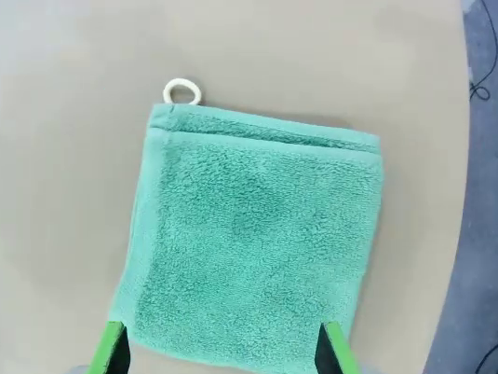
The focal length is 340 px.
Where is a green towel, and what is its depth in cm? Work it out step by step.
Location: (256, 209)
Endpoints: (224, 365), (273, 119)
Apparent size = sqrt((273 - 224)**2 + (365 - 119)**2) = 251 px
Real size ~ 17.6 cm
Distance = focal length * real size / apparent size = 340 * 17.6 / 251 = 23.8 cm
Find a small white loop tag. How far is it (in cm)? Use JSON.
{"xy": [175, 83], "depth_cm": 23.9}
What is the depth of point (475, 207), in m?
0.97
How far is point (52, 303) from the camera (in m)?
0.29
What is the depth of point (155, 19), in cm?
23.6
